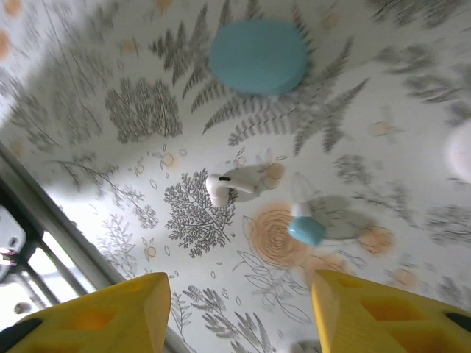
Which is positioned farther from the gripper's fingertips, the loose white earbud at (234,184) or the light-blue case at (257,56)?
light-blue case
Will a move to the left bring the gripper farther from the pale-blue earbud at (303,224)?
Yes
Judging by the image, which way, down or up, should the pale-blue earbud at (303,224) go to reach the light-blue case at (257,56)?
up
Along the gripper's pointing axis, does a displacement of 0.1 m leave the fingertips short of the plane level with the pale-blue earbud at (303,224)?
No
